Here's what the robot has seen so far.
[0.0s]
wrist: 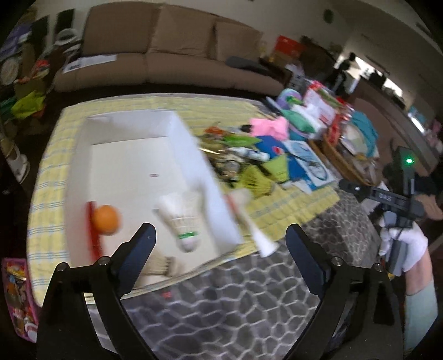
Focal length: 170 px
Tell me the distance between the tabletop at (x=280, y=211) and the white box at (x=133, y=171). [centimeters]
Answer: 30.3 cm.
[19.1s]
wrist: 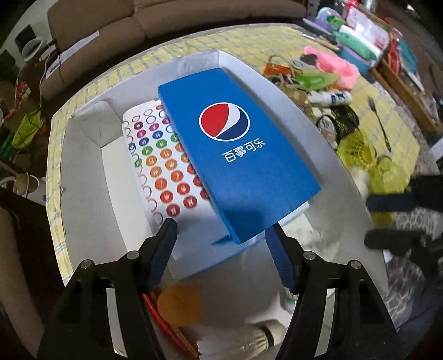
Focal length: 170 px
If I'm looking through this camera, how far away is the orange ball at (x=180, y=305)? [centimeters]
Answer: 10.3 cm.
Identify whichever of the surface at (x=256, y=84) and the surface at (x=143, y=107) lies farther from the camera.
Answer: The surface at (x=143, y=107).
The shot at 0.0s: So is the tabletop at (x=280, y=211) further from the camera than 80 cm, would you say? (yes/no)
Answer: No.
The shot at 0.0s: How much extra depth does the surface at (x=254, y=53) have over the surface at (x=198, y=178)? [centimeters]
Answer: 116.7 cm.
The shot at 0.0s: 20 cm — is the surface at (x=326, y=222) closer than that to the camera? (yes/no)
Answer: No.
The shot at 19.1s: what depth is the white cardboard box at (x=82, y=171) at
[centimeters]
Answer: 14.1 cm.
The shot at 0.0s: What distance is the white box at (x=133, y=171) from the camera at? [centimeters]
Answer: 28.6 cm.
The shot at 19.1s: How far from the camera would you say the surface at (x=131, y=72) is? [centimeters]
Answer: 25.4 cm.
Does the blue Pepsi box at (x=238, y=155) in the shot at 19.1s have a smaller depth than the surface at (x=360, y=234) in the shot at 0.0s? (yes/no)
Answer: Yes.
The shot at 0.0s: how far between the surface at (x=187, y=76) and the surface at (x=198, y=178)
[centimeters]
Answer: 93.2 cm.
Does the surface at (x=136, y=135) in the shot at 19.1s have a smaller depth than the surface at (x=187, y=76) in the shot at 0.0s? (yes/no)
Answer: Yes.
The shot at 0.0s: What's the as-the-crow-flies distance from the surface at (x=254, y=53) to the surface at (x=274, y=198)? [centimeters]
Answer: 177.6 cm.
